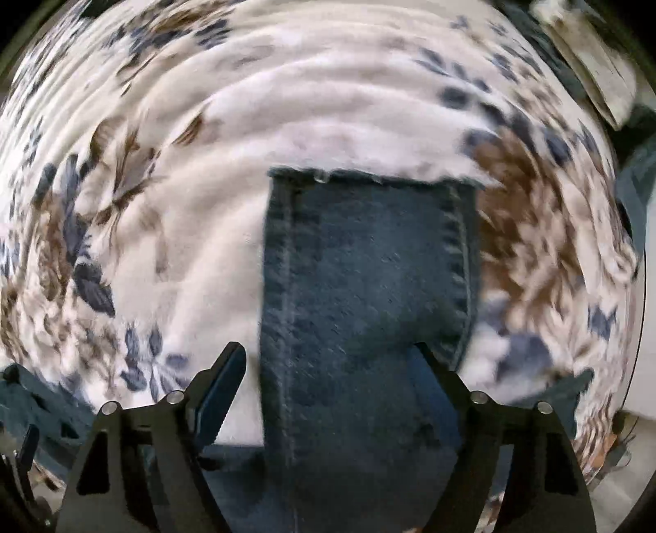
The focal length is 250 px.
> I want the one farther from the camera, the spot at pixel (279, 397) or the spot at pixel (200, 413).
Probably the spot at pixel (279, 397).
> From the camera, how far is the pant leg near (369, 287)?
The pant leg near (369, 287) sits about 11.8 centimeters away.
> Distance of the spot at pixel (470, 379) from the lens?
It's about 12.4 centimeters away.
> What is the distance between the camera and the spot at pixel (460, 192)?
The camera is 11.9 centimeters from the spot at pixel (460, 192).
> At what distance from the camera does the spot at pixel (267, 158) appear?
Depth: 12.0 centimeters.
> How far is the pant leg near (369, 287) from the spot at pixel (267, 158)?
Around 8.5 centimeters.
